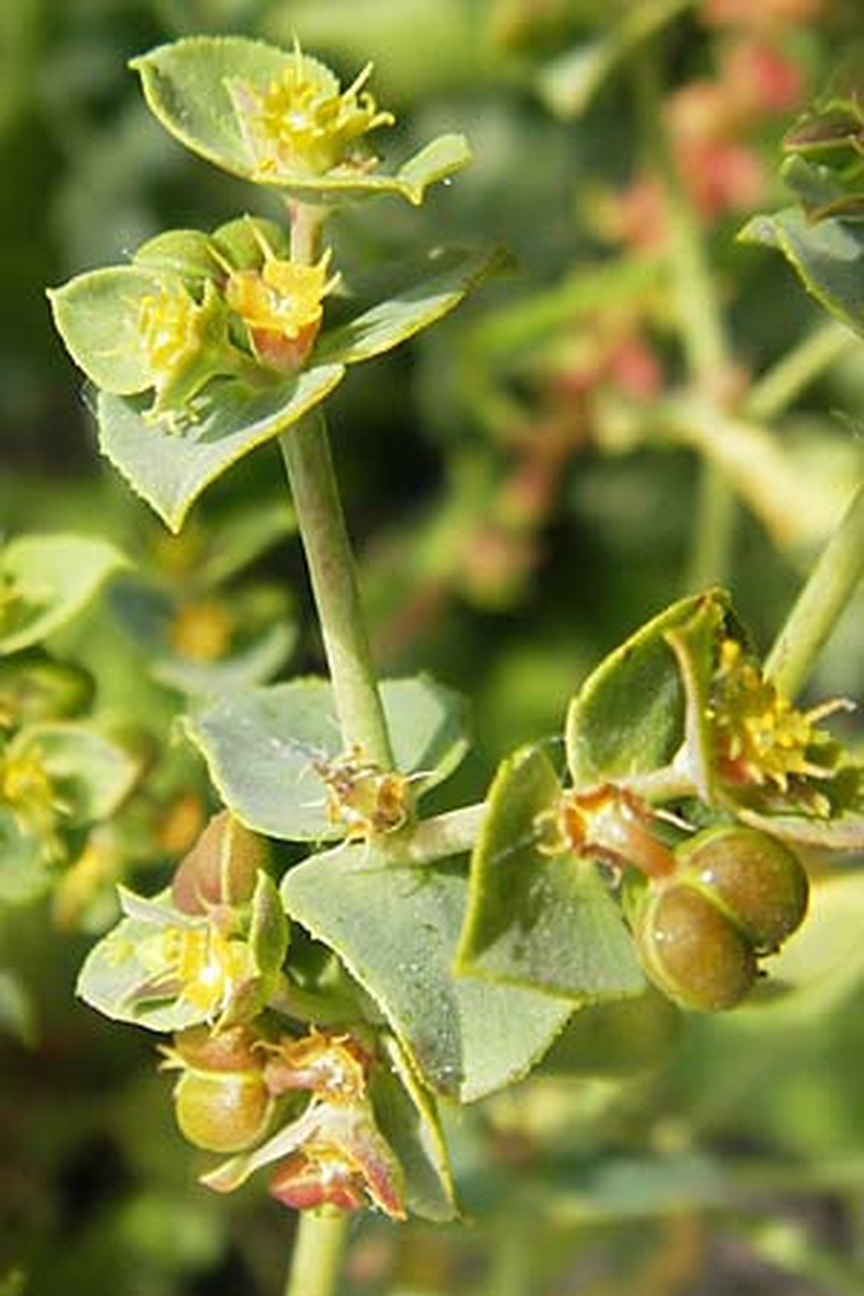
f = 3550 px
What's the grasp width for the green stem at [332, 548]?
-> 1 millimetre
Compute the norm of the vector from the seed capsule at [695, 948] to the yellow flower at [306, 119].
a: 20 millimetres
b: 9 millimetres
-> a
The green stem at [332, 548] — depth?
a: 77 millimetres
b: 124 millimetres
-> a
